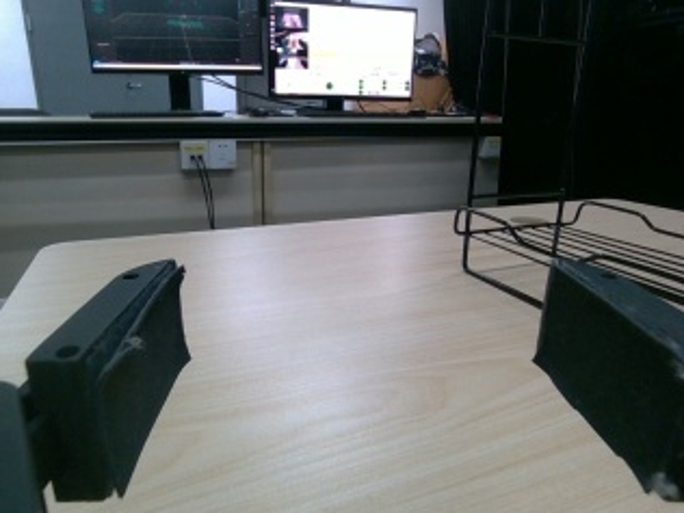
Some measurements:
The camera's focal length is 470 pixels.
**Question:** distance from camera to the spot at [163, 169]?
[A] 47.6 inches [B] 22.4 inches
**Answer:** [A]

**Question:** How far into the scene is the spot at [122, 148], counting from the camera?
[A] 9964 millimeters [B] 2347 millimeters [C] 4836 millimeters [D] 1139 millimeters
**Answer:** [D]

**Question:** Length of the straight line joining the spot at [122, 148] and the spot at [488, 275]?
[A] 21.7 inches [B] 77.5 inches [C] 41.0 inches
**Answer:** [C]

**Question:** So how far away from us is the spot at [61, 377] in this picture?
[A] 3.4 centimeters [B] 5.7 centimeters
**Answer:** [B]

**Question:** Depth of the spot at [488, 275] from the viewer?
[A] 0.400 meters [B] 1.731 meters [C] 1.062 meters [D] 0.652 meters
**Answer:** [A]

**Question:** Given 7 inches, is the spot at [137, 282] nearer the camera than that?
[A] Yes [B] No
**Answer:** [A]

